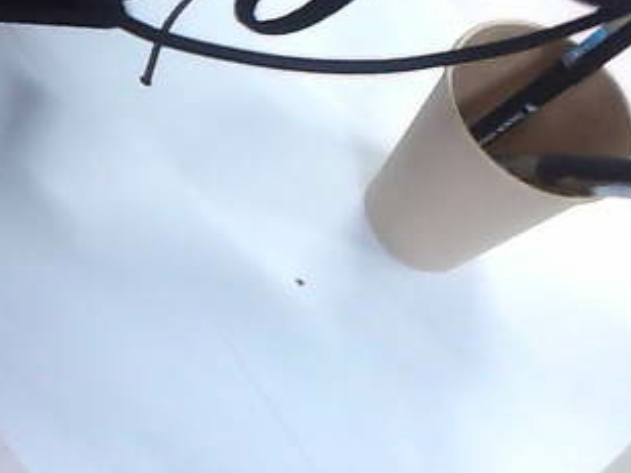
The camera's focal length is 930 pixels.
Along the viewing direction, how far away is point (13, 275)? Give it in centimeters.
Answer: 33.7cm
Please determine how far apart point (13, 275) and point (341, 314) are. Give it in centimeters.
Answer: 13.1cm
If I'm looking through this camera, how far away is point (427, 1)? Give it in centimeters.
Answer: 47.5cm
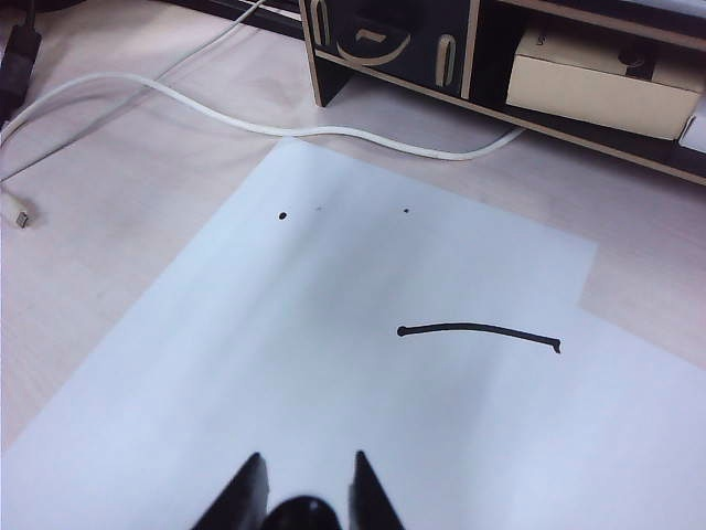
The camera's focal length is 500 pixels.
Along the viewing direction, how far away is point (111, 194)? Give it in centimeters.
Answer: 32.5cm
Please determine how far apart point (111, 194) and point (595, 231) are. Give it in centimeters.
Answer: 29.6cm
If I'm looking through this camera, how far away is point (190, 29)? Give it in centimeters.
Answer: 42.6cm
